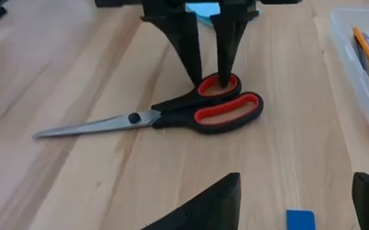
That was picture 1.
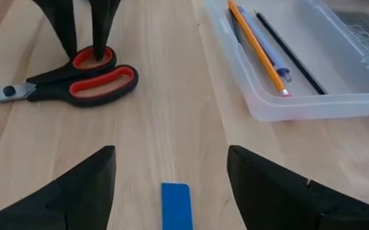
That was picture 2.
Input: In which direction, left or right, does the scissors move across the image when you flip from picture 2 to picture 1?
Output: right
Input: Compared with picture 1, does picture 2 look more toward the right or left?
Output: right
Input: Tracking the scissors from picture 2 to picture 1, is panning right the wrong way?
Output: no
